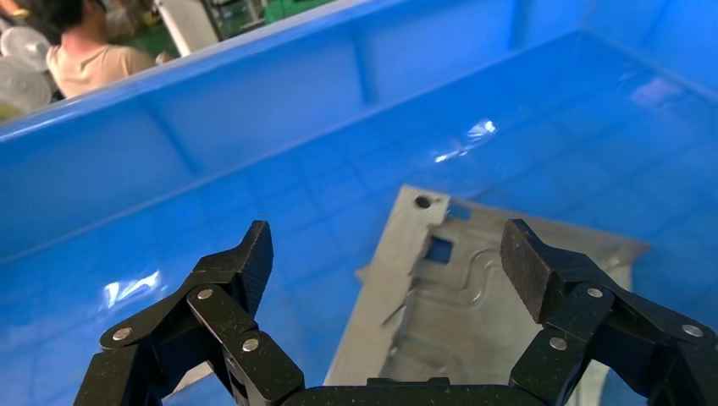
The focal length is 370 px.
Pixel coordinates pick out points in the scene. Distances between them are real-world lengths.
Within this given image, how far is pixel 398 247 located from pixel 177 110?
187 millimetres

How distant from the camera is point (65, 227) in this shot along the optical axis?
0.296 meters

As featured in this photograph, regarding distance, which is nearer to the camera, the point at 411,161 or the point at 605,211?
the point at 605,211

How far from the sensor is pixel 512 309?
0.217 meters

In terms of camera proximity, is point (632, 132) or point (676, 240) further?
point (632, 132)

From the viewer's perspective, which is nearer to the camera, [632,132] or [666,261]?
[666,261]

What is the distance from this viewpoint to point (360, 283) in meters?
0.243

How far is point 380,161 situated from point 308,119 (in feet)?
0.239

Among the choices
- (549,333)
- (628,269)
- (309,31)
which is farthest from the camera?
(309,31)

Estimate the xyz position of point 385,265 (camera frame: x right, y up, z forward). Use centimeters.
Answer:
(1.7, -3.8, 24.1)

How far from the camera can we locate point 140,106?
25.4cm

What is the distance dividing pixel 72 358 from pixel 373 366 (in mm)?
200

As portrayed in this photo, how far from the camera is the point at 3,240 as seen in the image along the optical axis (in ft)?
0.930

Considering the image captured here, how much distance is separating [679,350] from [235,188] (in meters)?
0.295

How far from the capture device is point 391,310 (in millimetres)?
222

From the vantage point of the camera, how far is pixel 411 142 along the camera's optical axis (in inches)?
12.43

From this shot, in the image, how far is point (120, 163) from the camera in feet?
0.909

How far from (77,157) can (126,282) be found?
96 millimetres

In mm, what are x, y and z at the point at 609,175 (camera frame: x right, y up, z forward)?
(182, 24, 266)

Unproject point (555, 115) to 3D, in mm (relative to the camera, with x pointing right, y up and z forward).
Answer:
(166, 78, 309)

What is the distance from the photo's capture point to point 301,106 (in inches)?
12.12

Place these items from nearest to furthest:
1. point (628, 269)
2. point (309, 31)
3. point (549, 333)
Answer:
point (549, 333)
point (628, 269)
point (309, 31)

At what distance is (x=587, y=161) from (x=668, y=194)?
5.4 cm
